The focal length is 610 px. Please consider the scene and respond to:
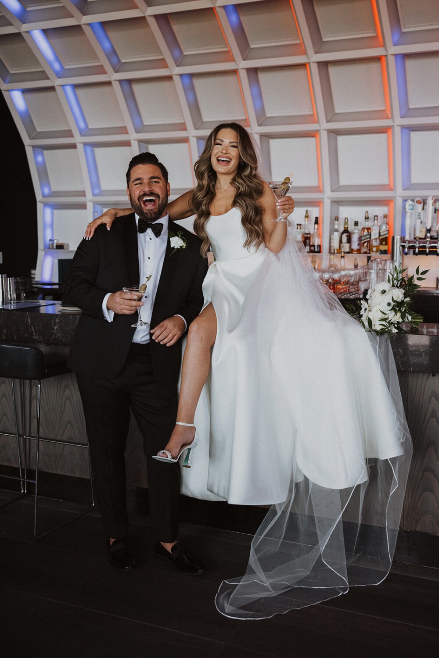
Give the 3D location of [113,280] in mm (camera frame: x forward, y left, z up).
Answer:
(2725, 472, 218)

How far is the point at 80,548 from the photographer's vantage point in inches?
116

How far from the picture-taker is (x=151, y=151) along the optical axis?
22.5ft

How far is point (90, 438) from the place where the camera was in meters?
2.82

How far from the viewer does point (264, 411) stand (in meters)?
2.59

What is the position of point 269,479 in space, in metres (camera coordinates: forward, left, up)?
(2.57, -0.21, -0.63)

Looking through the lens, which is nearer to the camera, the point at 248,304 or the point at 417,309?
the point at 248,304

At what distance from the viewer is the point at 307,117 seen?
5.89m

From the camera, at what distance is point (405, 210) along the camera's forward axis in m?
5.73

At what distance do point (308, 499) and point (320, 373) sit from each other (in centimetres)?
54

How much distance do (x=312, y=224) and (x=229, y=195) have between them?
3.37m

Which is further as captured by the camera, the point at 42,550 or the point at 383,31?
the point at 383,31

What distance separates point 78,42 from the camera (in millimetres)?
6270

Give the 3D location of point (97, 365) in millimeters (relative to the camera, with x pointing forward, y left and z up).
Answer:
(2693, 539, -161)

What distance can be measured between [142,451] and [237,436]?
97 cm

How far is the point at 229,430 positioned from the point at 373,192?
3.83 meters

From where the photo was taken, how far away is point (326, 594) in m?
2.51

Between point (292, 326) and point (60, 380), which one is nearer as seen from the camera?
point (292, 326)

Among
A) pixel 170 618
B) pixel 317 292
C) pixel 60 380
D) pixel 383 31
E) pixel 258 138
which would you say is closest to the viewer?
pixel 170 618

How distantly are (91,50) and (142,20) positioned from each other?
2.32 ft

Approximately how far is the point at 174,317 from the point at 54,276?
5.13 meters

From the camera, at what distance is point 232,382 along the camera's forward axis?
8.66 ft

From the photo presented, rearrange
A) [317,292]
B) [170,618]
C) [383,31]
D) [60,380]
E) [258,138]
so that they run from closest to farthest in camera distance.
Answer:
[170,618]
[317,292]
[60,380]
[383,31]
[258,138]
